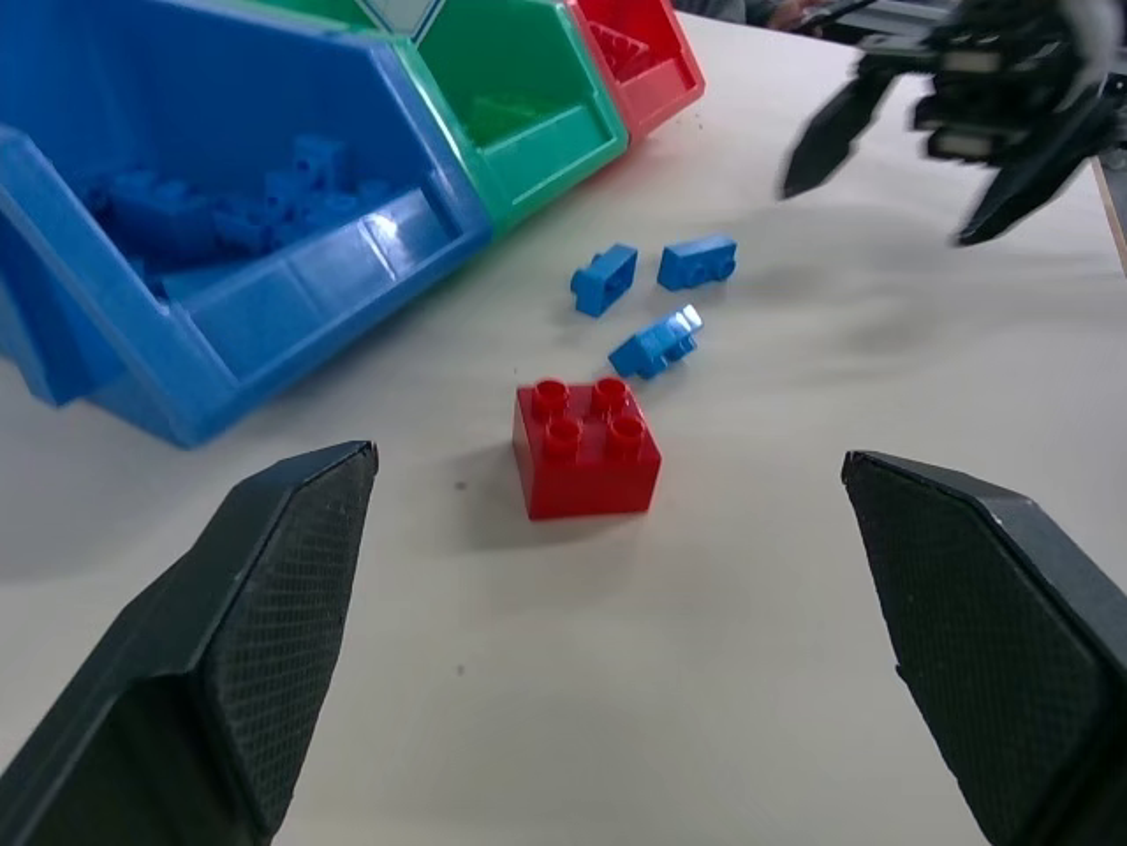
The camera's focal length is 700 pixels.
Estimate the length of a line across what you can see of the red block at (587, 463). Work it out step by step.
Physical size ≈ 3.5 cm
Edges: (582, 384), (591, 514)
Size in pixels = √((591 − 582)² + (514 − 384)²) = 130 px
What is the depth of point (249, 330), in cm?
16.0
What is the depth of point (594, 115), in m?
0.301
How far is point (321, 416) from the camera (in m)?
0.194
